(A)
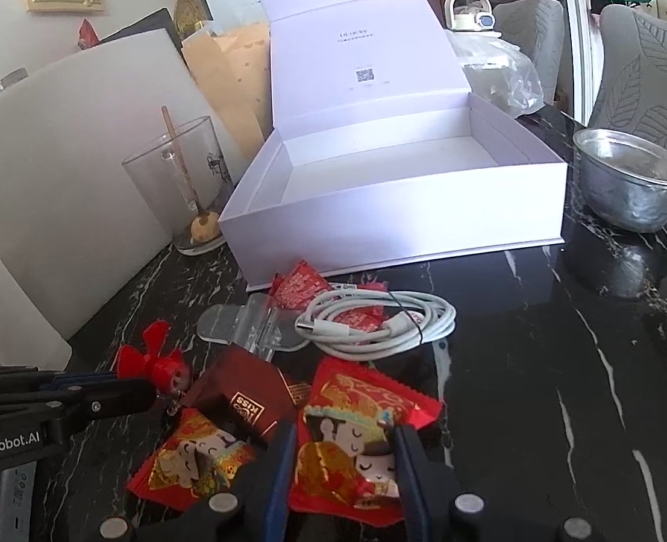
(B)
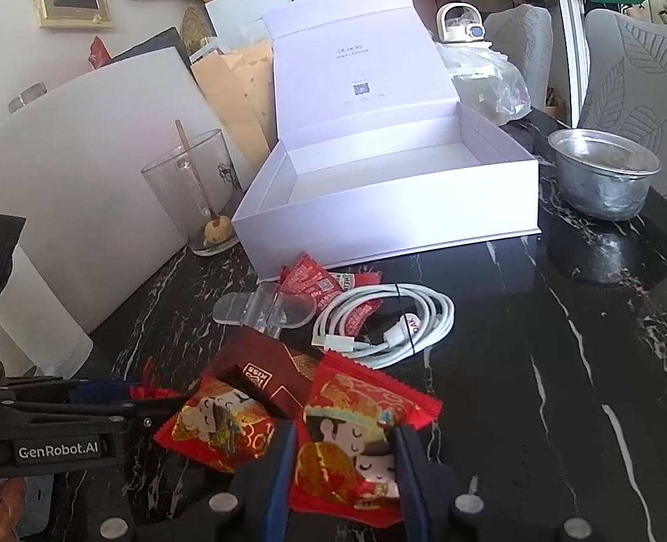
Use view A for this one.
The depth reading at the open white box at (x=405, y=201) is 21 centimeters.
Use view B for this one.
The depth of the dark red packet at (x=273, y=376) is 19 centimeters.
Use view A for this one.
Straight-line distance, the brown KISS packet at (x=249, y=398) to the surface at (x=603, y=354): 18 centimeters.
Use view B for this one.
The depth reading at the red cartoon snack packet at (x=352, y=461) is 10 centimeters.
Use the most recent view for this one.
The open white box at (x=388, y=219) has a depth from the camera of 25 centimeters.
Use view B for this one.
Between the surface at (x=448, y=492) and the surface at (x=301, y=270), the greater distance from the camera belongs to the surface at (x=301, y=270).
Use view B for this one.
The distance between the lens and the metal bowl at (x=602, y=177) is 21 centimeters.
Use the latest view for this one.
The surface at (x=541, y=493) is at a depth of 11 centimeters.
